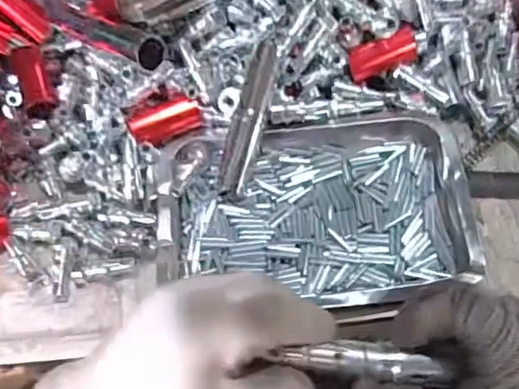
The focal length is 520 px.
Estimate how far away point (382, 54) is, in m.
0.461
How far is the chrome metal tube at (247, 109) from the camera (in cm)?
43.6
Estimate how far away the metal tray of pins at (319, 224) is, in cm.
43.8
